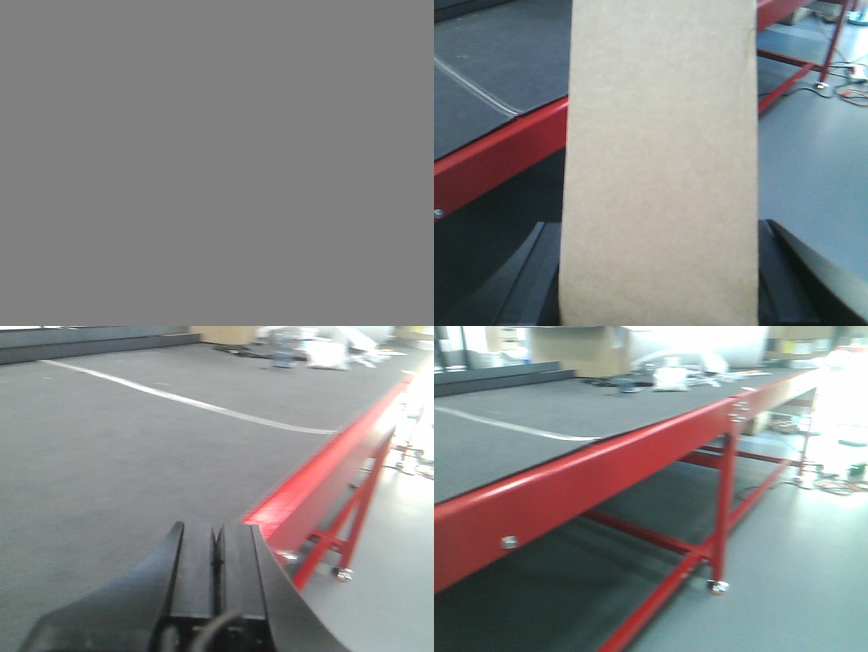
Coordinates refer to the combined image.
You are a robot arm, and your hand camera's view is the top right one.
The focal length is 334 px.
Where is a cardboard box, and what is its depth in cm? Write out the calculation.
Pixel: (661, 170)
Edges: (565, 163), (756, 163)
Span in pixels = 756 − 565 = 191 px
Physical span ≈ 4.8 cm
Distance from the camera = focal length × physical span ÷ span in pixels = 334 × 4.8 ÷ 191 = 8.4 cm
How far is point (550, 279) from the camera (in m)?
0.081
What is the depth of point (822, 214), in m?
1.416
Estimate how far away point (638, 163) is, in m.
0.083
